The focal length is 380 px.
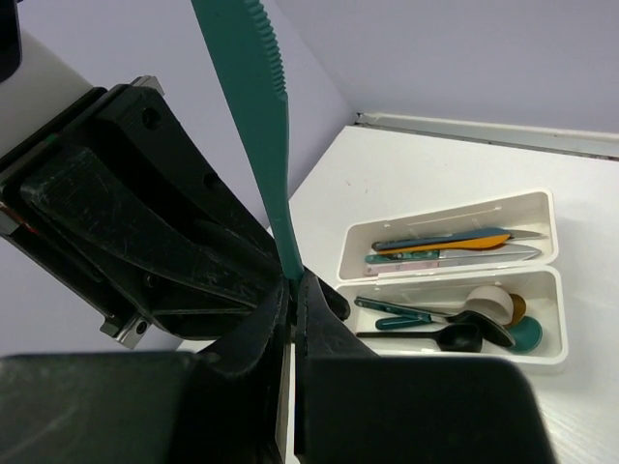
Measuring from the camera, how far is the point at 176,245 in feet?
0.460

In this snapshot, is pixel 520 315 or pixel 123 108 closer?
pixel 123 108

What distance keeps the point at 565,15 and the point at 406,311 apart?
36.3cm

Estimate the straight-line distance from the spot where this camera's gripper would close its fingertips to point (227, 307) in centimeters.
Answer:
3.4

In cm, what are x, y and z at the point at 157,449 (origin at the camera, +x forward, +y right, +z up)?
(2.9, -1.2, -1.6)

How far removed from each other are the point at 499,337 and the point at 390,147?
0.417 m

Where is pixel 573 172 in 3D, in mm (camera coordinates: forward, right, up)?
(474, 329, 78)

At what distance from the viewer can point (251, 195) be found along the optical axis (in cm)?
79.6

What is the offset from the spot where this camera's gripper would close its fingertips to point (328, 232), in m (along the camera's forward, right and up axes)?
(0.535, 0.036, 0.023)

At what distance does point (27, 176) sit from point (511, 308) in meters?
0.416

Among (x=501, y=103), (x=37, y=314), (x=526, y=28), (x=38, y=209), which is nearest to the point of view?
(x=38, y=209)

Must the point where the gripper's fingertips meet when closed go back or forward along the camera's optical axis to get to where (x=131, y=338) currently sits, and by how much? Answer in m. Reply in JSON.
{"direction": "forward", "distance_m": 0.026}

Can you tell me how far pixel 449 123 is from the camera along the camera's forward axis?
2.181ft

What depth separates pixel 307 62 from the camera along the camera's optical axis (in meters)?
0.770

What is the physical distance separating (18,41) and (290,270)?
0.115 m

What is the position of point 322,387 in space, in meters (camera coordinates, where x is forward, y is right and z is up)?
(0.032, 0.001, -0.013)

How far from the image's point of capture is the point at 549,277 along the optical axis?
1.224ft

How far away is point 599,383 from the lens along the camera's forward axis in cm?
34.8

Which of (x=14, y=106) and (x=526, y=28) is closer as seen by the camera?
(x=14, y=106)

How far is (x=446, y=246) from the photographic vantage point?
0.509m

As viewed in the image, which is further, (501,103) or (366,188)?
(366,188)

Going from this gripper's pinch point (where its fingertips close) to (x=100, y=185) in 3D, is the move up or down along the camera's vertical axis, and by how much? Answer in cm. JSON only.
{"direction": "up", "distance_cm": 3.6}

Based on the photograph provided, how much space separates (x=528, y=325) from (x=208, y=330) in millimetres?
351

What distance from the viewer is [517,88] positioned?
514 millimetres

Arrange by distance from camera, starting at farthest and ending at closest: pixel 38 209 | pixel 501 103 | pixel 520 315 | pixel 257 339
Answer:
pixel 501 103 → pixel 520 315 → pixel 38 209 → pixel 257 339

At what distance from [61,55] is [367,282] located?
0.548 meters

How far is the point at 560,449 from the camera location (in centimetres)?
33.9
